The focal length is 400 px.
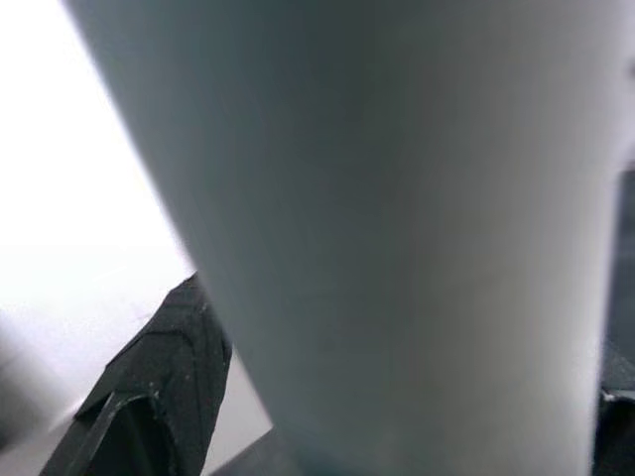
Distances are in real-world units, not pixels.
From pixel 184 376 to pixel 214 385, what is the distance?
0.011 m

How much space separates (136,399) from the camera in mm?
59

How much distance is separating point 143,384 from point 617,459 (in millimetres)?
73

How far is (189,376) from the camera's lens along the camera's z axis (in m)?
0.066

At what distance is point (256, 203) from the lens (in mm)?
53

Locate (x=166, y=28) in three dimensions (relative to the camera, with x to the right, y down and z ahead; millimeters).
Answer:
(-19, -25, 49)

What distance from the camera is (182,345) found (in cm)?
6.4

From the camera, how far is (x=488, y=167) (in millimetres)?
44

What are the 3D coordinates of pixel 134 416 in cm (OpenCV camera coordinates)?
(-2.7, 2.7, 5.9)

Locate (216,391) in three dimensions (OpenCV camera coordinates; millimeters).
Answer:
(-20, 30, 76)

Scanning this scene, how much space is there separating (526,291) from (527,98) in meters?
0.023

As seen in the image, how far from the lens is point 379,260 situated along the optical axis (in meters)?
0.050

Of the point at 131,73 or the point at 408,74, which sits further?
the point at 131,73

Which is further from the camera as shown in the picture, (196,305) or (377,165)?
(196,305)

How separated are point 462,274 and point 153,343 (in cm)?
4.9

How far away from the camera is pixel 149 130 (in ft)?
0.194

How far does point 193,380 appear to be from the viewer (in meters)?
0.067

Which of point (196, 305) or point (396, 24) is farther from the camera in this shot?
point (196, 305)

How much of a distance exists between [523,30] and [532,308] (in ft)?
0.111

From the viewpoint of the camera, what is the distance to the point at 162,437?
0.066 metres

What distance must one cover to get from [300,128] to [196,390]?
4.8 centimetres
